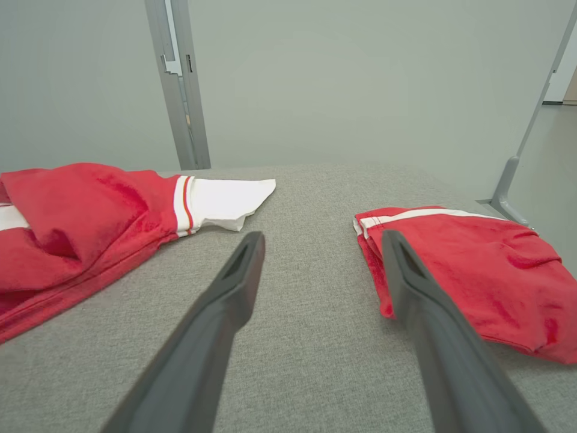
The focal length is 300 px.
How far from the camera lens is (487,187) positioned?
956 mm

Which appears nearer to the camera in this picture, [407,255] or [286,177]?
[407,255]

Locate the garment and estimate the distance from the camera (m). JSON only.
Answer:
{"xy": [59, 234], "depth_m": 0.231}

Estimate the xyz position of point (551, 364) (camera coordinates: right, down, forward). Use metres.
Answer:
(0.196, 0.111, 0.200)

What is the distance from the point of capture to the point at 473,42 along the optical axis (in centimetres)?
69.5

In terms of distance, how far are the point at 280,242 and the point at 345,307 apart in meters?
0.10

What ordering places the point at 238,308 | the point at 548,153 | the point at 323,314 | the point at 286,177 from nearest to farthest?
the point at 238,308, the point at 323,314, the point at 286,177, the point at 548,153

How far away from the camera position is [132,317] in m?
0.23

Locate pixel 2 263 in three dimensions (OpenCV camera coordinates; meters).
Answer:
(-0.207, 0.034, 0.219)

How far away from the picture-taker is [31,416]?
174mm

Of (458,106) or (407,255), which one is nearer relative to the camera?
(407,255)

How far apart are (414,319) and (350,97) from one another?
741 millimetres

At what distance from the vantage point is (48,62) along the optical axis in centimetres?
59.5

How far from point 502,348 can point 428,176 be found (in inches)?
12.93

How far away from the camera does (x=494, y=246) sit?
238mm

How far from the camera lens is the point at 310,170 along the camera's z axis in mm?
469

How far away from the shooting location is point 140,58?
2.028 ft

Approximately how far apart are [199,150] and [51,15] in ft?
1.19
